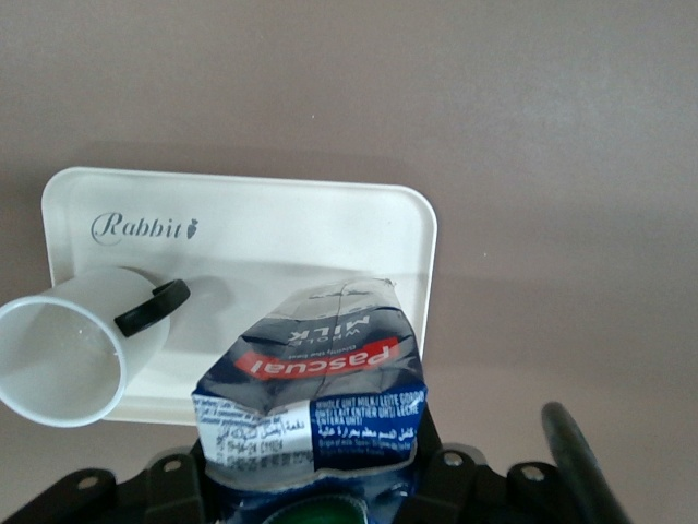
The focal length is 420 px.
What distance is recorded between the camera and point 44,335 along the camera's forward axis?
31.4 cm

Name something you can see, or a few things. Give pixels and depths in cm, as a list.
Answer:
- tray (284, 236): 33.8 cm
- cup (68, 355): 32.9 cm
- dark-blue milk carton (311, 399): 10.1 cm

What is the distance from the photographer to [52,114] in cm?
31.6

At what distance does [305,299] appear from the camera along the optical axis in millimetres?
175

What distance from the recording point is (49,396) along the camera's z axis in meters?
0.296

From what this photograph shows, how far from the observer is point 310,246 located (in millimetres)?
340

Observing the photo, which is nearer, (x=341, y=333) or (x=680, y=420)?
(x=341, y=333)

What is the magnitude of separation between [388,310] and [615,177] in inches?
11.02

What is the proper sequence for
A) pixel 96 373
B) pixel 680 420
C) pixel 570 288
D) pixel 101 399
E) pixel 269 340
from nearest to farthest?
1. pixel 269 340
2. pixel 101 399
3. pixel 96 373
4. pixel 570 288
5. pixel 680 420

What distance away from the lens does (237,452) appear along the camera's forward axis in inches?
4.08

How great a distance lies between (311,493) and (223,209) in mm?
268

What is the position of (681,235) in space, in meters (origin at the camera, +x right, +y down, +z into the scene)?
(0.269, -0.023, 0.341)

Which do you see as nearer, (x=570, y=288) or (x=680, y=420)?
(x=570, y=288)

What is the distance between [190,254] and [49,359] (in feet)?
0.418

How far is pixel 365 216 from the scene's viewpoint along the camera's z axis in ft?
1.093

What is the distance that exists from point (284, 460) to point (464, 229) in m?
0.272

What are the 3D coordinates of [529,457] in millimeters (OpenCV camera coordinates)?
(170, 185, 399)

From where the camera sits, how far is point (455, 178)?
0.329 meters
